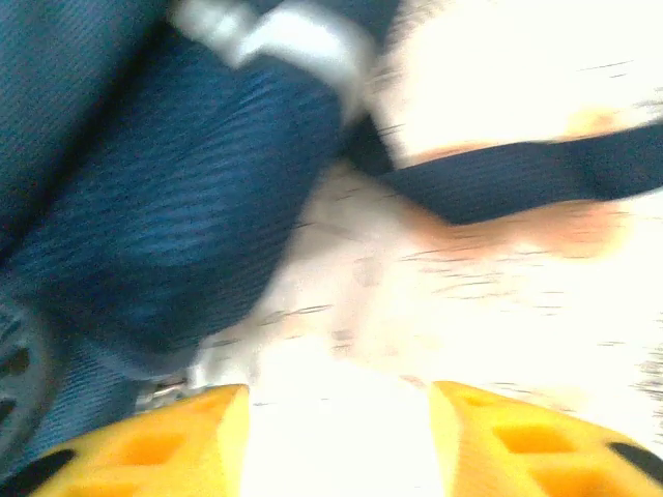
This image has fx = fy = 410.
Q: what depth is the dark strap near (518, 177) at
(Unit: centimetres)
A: 14.3 cm
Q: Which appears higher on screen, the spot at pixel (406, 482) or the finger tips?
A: The finger tips
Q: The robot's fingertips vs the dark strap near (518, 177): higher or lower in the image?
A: Lower
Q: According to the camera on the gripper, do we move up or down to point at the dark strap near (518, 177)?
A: Up
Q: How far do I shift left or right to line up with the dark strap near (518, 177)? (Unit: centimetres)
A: Right by 6.5 cm
